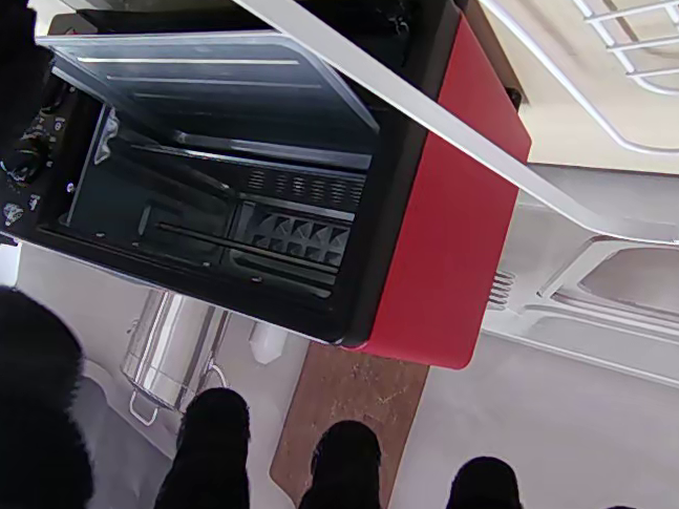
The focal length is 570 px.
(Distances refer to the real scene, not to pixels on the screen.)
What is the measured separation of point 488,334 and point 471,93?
289 millimetres

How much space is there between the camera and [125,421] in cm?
81.6

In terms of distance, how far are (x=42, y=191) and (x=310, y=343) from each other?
31.2 centimetres

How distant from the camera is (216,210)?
1.694ft

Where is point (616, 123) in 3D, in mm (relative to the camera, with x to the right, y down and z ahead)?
(181, -85, 373)

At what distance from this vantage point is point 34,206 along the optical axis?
1.309 ft

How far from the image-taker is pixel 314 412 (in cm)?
60.0

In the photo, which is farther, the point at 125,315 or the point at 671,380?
the point at 125,315

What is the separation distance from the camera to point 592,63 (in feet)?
1.031

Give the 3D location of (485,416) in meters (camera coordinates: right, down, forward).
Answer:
(0.134, 0.149, 0.519)

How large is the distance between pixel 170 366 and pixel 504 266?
47.4 cm

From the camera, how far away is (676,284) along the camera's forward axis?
45.7 cm

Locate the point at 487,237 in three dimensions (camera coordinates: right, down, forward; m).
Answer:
(0.092, -0.010, 0.356)

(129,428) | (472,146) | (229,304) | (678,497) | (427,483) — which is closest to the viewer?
(472,146)

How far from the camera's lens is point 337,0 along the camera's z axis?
28.3cm

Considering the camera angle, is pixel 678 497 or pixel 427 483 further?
pixel 427 483

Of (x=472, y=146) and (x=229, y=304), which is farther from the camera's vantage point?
(x=229, y=304)

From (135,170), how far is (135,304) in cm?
46.8

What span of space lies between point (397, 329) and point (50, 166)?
275 mm

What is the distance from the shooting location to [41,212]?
1.304 feet

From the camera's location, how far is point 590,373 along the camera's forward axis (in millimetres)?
481

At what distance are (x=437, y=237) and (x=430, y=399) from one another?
29.3 cm

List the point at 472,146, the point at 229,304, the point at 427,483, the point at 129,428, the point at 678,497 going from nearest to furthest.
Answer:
the point at 472,146 < the point at 229,304 < the point at 678,497 < the point at 427,483 < the point at 129,428
